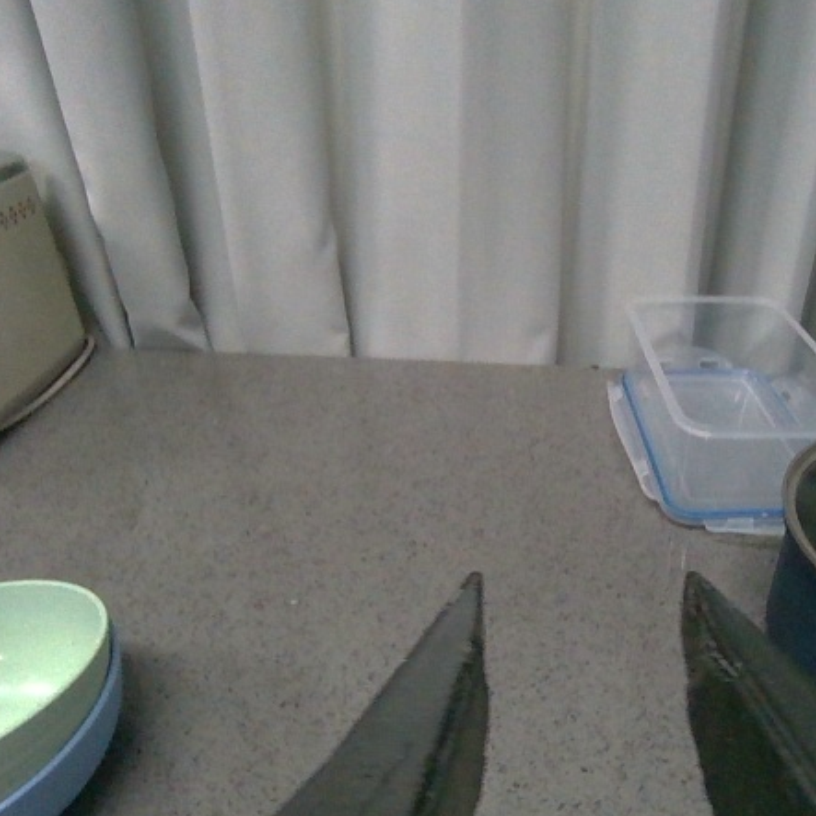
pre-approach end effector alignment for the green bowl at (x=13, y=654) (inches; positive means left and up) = (9.9, -8.1)
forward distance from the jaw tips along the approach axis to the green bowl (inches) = 6.9
